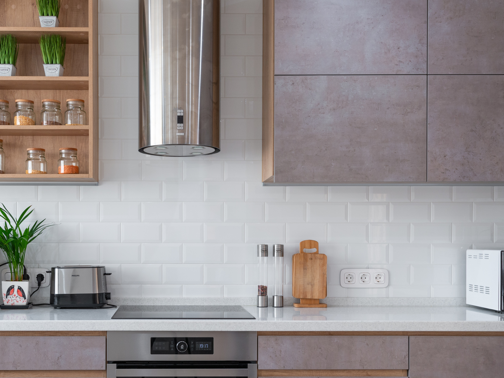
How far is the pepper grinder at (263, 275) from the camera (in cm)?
272.9
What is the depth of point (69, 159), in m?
2.654
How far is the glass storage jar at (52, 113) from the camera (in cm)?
267.4
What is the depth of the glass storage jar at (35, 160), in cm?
266.0
